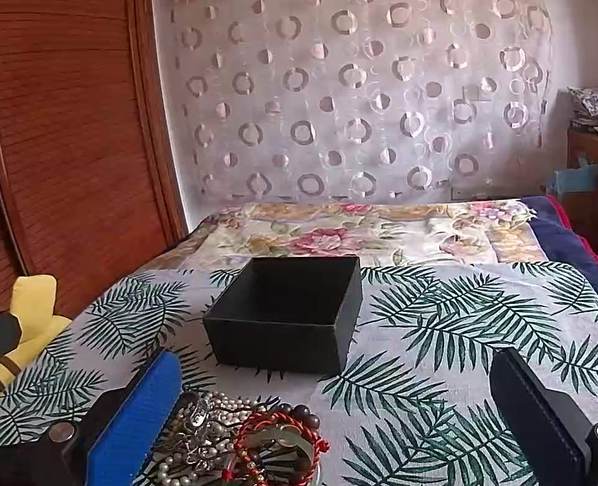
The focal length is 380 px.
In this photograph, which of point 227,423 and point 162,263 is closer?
point 227,423

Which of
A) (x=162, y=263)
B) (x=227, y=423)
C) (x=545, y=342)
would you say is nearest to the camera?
(x=227, y=423)

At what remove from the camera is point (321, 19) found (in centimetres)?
189.3

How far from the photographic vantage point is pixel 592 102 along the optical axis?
150.0cm

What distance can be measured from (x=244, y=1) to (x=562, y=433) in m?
2.426

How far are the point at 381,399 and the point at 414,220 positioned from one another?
1.178 m

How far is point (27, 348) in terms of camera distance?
1.937 feet

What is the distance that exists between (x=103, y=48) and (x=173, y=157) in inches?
52.67

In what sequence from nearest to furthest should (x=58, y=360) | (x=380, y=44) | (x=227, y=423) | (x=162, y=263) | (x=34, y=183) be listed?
(x=227, y=423)
(x=58, y=360)
(x=34, y=183)
(x=162, y=263)
(x=380, y=44)

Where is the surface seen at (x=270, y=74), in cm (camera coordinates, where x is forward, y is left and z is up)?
(208.9, 18.1, 99.1)

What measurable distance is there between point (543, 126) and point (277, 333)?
218.1cm

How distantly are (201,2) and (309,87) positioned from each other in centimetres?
92.7

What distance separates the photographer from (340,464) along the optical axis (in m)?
0.236

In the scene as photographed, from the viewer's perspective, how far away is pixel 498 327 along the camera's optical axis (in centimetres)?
33.6

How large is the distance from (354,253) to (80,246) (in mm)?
877

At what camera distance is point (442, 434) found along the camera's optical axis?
0.788 feet

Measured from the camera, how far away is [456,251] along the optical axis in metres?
1.099

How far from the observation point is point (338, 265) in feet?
1.350

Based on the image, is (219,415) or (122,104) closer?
(219,415)

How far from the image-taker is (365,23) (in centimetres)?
184.7

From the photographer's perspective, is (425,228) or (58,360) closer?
(58,360)

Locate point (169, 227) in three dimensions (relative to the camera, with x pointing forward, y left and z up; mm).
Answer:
(1551, 550, 65)

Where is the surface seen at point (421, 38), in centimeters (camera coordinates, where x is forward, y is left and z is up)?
(180.6, -64.9, 113.6)
